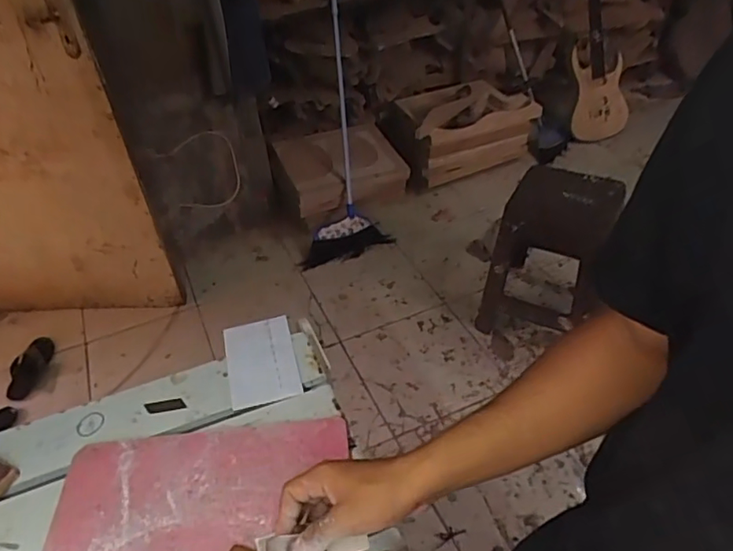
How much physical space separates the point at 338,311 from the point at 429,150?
786mm

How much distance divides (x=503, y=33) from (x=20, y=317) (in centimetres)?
220.5

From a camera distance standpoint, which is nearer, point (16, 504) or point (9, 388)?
point (16, 504)

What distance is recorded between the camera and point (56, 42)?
4.399 feet

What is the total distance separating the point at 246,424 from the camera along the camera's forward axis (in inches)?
27.38

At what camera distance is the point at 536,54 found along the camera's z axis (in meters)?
2.466

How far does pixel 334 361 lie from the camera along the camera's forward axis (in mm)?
1749

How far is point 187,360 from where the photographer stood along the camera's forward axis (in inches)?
74.30

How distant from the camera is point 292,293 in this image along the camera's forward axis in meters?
2.014

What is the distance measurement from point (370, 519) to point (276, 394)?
29.4cm

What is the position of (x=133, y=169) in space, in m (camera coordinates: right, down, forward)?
(-0.681, -0.309, 1.612)

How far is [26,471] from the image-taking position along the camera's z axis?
661mm

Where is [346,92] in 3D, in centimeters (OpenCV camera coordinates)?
(-8.1, -73.1, 224.3)

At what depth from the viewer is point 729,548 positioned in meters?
0.262

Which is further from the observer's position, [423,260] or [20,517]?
[423,260]

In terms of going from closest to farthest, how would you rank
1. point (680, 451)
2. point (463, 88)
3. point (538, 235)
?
point (680, 451)
point (538, 235)
point (463, 88)

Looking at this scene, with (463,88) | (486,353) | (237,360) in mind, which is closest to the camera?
(237,360)

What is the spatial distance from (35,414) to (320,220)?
3.954 ft

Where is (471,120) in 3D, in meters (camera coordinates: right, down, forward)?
(0.432, -0.637, 2.339)

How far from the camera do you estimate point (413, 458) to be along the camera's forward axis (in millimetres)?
478

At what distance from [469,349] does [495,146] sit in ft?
3.284

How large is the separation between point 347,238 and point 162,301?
71.3 centimetres

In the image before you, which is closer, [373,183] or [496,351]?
[496,351]
